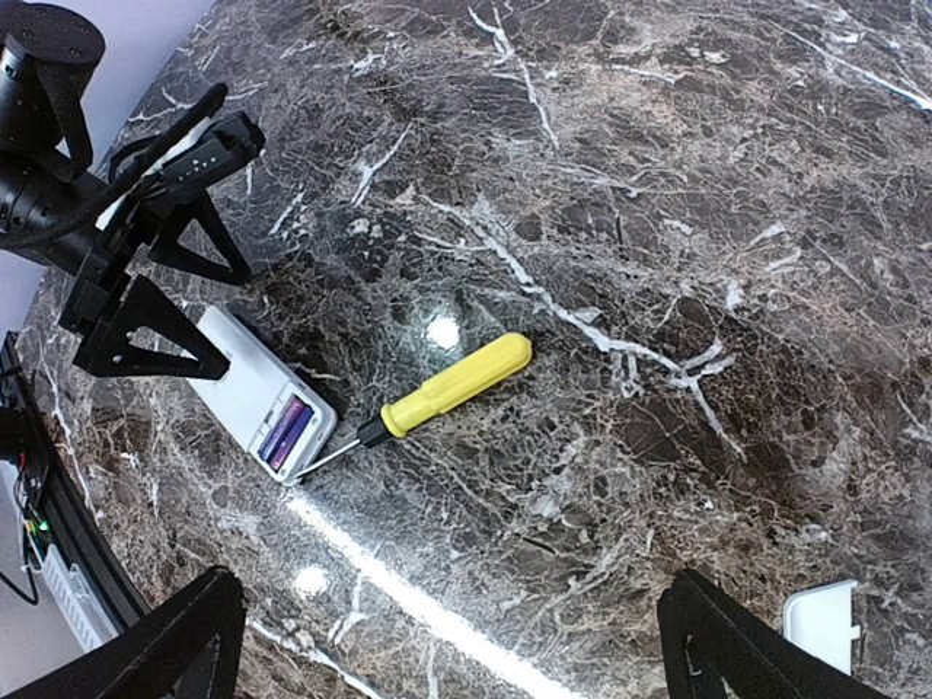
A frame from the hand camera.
Prompt: Which side would I find the screwdriver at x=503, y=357 on relative to my fingers, left or right?
Response: Right, as far as I can tell.

Prompt: what is distance of the screwdriver to the camera
Give it in cm.
Response: Roughly 23.7 centimeters from the viewpoint.

